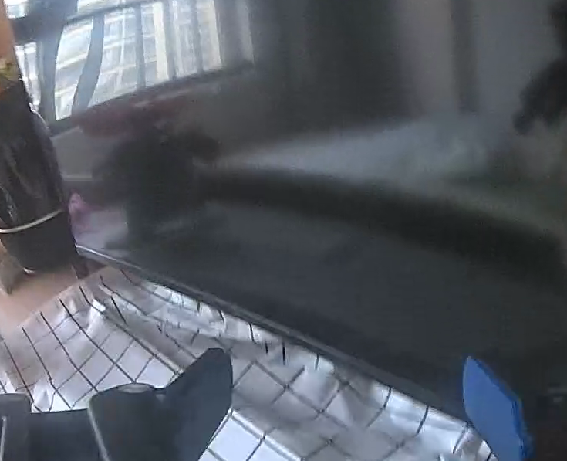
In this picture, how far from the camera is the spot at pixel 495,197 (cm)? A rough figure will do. 30cm or so.
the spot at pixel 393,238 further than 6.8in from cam Yes
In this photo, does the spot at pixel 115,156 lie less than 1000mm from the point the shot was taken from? Yes
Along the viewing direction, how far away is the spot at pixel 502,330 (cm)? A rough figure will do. The depth is 33cm.
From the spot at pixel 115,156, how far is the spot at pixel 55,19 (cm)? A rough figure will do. 17cm
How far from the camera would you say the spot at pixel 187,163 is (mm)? Around 510mm.
